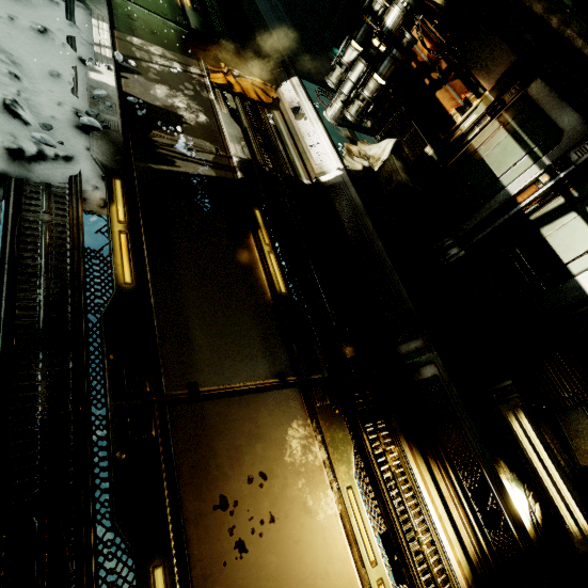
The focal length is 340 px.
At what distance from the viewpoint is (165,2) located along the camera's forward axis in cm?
717

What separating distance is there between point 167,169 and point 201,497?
374cm

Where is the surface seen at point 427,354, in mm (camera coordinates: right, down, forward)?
(1786, 826, 4486)

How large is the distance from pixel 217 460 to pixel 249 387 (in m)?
0.72

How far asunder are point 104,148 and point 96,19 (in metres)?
2.95

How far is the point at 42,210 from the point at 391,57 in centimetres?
561

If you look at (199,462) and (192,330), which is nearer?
(199,462)

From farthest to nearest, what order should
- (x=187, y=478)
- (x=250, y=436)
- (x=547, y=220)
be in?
(x=547, y=220) → (x=250, y=436) → (x=187, y=478)

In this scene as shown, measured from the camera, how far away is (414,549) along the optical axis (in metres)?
3.15

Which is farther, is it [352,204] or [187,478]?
[352,204]

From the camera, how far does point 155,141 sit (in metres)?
4.60

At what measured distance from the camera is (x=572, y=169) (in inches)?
186

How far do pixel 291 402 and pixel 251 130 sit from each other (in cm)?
474

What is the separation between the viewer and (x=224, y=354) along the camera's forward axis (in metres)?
3.33

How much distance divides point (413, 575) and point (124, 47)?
7.72 metres

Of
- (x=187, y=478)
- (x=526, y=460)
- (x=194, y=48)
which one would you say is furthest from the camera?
(x=194, y=48)

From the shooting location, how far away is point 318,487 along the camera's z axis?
3.05m

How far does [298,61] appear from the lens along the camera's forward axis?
810cm

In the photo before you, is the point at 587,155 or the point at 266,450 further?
the point at 587,155

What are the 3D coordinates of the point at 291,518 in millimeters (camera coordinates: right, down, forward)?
(-19, 1888, 2776)

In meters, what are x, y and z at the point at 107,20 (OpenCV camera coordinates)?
(-2.86, -4.17, 5.55)

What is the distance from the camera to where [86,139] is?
3.98 metres

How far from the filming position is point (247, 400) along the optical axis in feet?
10.4
